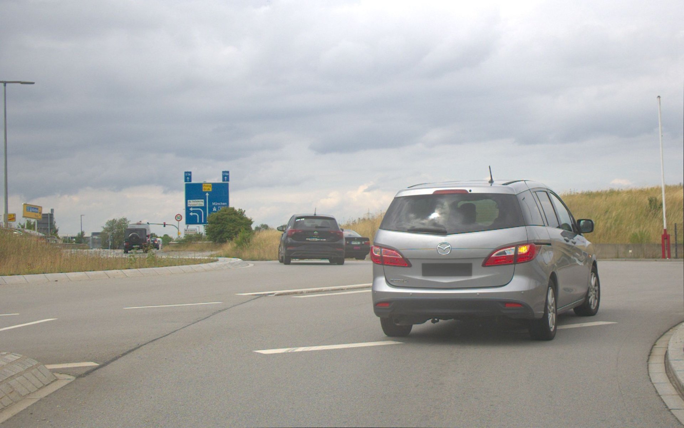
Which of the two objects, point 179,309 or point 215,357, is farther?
point 179,309

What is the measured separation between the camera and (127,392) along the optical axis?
908 cm

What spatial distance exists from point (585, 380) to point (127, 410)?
3662 mm

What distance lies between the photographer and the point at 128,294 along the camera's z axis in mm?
19984

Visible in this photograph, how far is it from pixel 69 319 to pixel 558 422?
28.2 ft

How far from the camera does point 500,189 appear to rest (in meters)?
11.5

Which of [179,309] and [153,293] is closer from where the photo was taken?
[179,309]

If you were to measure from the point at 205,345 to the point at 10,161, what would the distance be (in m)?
3.82

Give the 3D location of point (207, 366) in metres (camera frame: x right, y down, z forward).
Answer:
(-1.14, 1.33, 10.48)

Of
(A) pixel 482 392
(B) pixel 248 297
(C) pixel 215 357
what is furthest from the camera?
(B) pixel 248 297

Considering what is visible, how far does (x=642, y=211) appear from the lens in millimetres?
54376

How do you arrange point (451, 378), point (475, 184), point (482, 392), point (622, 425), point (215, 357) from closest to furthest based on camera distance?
point (622, 425)
point (482, 392)
point (451, 378)
point (215, 357)
point (475, 184)

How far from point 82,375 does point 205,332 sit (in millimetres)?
3393

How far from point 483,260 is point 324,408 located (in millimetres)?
3282

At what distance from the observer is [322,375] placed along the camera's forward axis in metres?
9.92

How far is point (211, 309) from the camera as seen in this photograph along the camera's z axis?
54.3 ft

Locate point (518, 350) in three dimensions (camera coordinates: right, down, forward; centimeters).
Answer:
(165, 129, 1128)

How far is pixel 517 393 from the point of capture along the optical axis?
911 centimetres

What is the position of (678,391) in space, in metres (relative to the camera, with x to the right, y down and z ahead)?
(2.51, 1.34, 9.07)

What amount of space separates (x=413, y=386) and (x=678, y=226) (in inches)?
1433

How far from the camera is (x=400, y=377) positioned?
32.7 feet

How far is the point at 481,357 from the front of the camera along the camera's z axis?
11.0 meters
